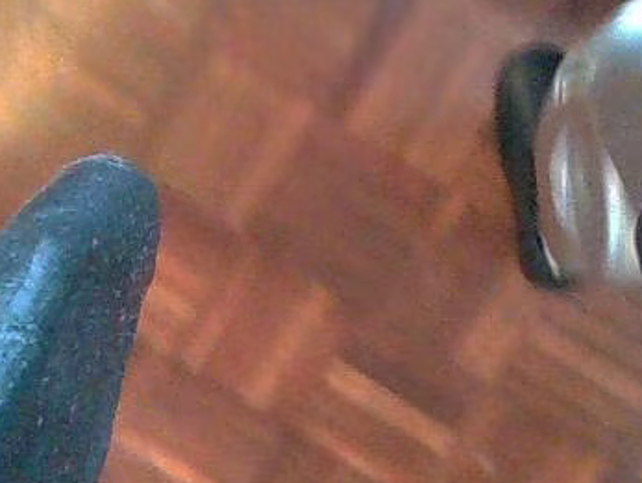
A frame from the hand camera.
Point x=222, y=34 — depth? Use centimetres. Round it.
62
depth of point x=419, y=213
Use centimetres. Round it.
63
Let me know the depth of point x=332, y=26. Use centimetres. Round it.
61
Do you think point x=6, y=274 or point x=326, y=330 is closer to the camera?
point x=6, y=274
